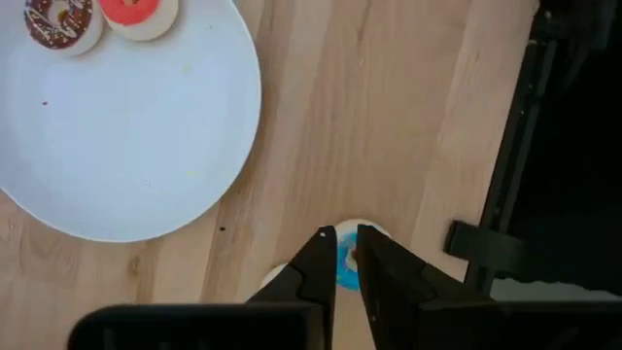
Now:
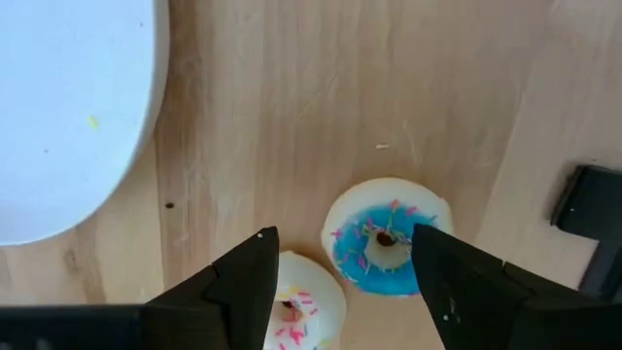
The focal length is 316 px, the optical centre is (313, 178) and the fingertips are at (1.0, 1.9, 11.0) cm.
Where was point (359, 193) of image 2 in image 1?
[345, 225]
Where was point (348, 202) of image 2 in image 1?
[340, 229]
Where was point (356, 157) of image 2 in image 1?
[342, 207]
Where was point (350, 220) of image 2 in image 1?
[340, 238]
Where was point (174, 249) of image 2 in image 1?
[217, 259]
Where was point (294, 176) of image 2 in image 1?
[306, 216]
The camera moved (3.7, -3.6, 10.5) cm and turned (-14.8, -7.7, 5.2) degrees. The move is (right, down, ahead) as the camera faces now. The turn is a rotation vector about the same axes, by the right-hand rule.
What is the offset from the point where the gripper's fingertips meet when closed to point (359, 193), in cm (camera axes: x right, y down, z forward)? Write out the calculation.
Same point in image 1: (345, 225)
Lens distortion: small
Without the rotation = (345, 225) rotated by (14.8, 7.7, -5.2) degrees = (389, 138)
Parallax in y = 138 - 193 = -55 px
Pixels from centre = 138 - 178 = -40 px
Depth = (focal length × move down - pixels from centre × move ahead) / parallax = (316 × (-3.6) - (-40) × 10.5) / (-55) = (-1137.6 - (-420)) / (-55) = -717.6 / (-55) = 13.0 cm
Right of the camera = (x - centre x) × depth / focal length = (359 - 313) × 13.0 / 316 = 1.9 cm
Down from the camera = (y - centre y) × depth / focal length = (193 - 178) × 13.0 / 316 = 0.6 cm
Offset = (right, down, depth) - fingertips = (1.9, 0.6, 13.0) - (1.0, 1.9, 11.0) = (0.9, -1.3, 2.0) cm
Between the fingers? no
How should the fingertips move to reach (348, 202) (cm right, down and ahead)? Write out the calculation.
Same point in image 1: (340, 229)
Lens distortion: small
Without the rotation = (340, 229) rotated by (14.8, 7.7, -5.2) degrees = (384, 142)
Parallax in y = 142 - 202 = -60 px
Pixels from centre = 142 - 178 = -36 px
Depth = (focal length × move down - pixels from centre × move ahead) / parallax = (316 × (-3.6) - (-36) × 10.5) / (-60) = (-1137.6 - (-378)) / (-60) = -759.6 / (-60) = 12.7 cm
Right of the camera = (x - centre x) × depth / focal length = (348 - 313) × 12.7 / 316 = 1.4 cm
Down from the camera = (y - centre y) × depth / focal length = (202 - 178) × 12.7 / 316 = 1.0 cm
Offset = (right, down, depth) - fingertips = (1.4, 1.0, 12.7) - (1.0, 1.9, 11.0) = (0.4, -0.9, 1.7) cm
Between the fingers? no
